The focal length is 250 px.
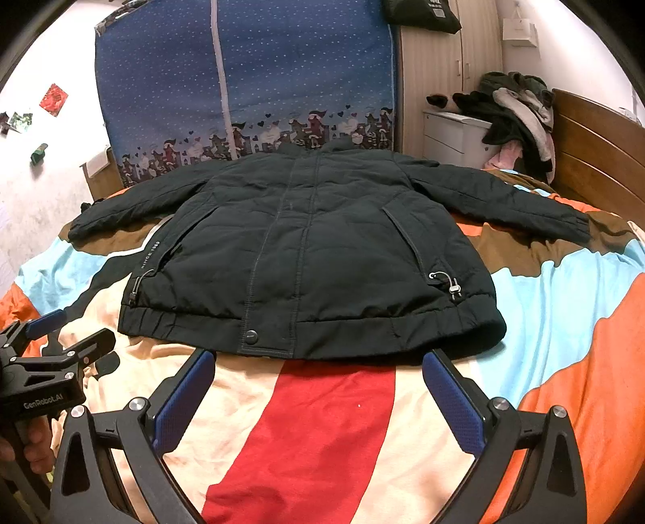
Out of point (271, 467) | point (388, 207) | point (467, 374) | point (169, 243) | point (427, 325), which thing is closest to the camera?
point (271, 467)

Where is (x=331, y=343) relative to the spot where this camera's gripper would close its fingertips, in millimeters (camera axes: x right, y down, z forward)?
(11, 29, 112)

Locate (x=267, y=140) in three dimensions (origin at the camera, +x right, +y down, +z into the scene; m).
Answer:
(-0.238, -0.634, 0.996)

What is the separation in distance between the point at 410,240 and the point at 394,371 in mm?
183

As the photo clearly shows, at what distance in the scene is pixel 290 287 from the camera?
27.6 centimetres

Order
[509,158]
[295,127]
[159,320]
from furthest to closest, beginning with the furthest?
[295,127] → [509,158] → [159,320]

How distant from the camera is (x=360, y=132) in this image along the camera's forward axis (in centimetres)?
104.5

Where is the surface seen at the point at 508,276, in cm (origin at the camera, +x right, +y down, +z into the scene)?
(25.5, -0.2, 26.4)

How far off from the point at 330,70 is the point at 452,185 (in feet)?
2.78

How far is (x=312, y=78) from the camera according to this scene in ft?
2.73

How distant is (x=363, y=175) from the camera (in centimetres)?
50.6

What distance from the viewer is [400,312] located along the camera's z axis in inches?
9.71

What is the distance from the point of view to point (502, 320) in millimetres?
190

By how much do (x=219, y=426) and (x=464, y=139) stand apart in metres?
1.11

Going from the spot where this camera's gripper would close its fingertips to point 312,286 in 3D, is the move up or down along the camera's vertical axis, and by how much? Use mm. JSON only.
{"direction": "up", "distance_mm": 27}

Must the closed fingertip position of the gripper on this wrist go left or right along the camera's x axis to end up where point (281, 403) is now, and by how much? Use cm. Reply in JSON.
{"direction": "left", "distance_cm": 3.7}

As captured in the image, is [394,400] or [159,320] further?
[159,320]

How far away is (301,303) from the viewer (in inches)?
10.42

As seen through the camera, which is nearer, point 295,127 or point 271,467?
point 271,467

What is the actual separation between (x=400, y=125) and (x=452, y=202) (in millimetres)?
910

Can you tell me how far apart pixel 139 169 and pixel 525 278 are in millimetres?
1616

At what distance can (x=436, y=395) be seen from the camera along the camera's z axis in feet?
0.31

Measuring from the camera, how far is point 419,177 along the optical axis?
1.574ft

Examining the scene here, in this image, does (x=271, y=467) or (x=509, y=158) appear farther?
(x=509, y=158)

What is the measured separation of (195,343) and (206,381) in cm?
17.4

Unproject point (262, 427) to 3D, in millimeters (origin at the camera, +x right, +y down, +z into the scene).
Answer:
(-51, 133, 187)

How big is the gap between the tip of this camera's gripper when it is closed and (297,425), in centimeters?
10.8
